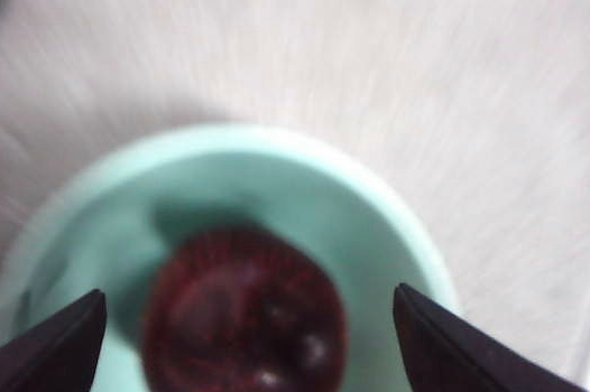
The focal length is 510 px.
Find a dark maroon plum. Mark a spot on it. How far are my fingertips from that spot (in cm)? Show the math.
Where the fingertips would meet: pixel (256, 300), depth ≈ 12.3 cm
Dark maroon plum: pixel (245, 345), depth ≈ 13.4 cm
Ahead = object depth - fingertip depth = 13.4 - 12.3 = 1.1 cm
Right of the fingertips ≈ -0.3 cm
Down from the fingertips ≈ 1.4 cm
Straight-line distance = √(ahead² + right² + down²) = √(1.1² + (-0.3)² + 1.4²) = 1.8 cm
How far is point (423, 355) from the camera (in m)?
0.10
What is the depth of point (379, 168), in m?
0.20
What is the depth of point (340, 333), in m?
0.14
